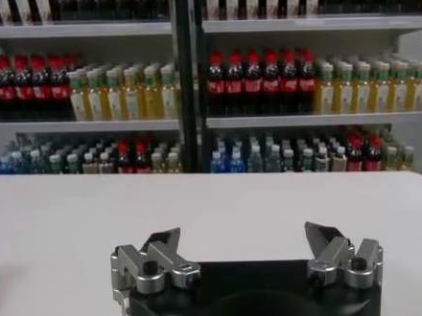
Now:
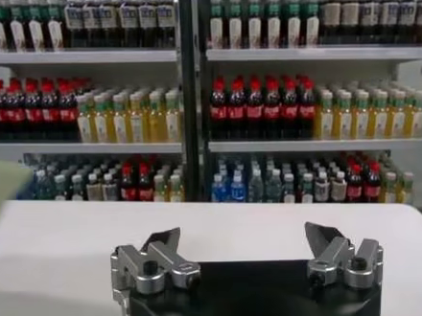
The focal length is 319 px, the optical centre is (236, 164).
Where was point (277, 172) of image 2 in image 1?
[277, 148]
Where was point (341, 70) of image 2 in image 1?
[342, 43]
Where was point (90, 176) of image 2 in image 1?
[86, 156]
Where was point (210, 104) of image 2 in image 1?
[207, 79]
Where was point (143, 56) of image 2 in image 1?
[136, 29]
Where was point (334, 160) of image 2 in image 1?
[334, 135]
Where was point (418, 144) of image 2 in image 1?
[420, 117]
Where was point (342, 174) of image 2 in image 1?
[343, 149]
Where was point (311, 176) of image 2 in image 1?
[311, 152]
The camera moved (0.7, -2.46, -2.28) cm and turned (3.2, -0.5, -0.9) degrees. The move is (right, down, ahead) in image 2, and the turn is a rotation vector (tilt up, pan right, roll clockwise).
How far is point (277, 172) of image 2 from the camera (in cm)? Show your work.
Same point in image 1: (277, 148)
Lens distortion: small
Without the rotation = (277, 148) rotated by (-3.2, 0.5, 0.9) degrees = (280, 166)
Parallax in y = 166 - 172 = -6 px, too small to triangulate
Depth ≈ 133.1 cm
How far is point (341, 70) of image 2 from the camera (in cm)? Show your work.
Same point in image 1: (342, 43)
Lens distortion: small
Without the rotation = (342, 43) rotated by (-3.2, 0.5, 0.9) degrees = (345, 64)
Parallax in y = 64 - 70 = -6 px, too small to triangulate
Depth ≈ 153.9 cm
